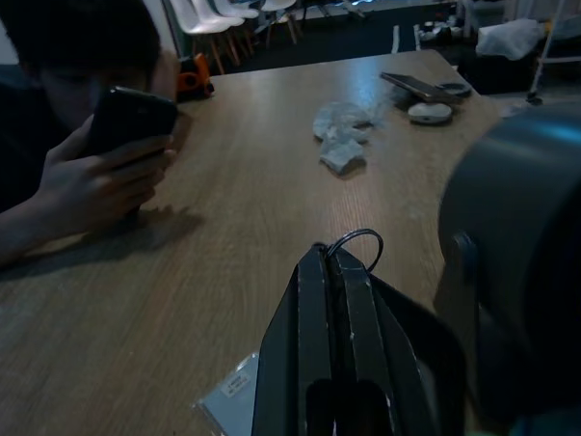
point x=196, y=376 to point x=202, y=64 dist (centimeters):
70.3
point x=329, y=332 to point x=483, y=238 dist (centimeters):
14.7
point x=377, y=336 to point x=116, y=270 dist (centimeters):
37.1
